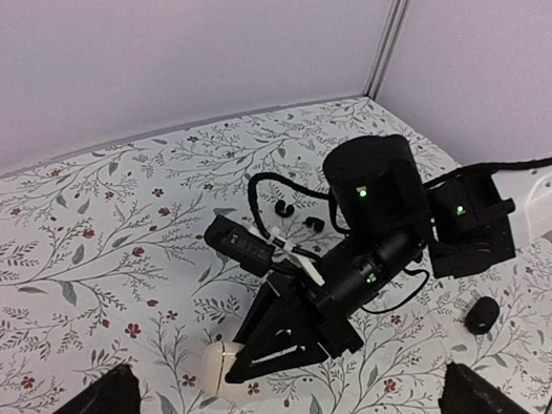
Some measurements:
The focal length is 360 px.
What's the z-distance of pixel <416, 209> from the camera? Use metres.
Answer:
0.26 m.
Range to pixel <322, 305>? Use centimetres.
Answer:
25 cm.
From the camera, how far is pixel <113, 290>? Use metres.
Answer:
0.37 m.
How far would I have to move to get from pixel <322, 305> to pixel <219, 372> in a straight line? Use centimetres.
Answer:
11 cm.
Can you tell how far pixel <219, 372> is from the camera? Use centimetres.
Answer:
28 cm.
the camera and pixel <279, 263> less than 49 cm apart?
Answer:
Yes.
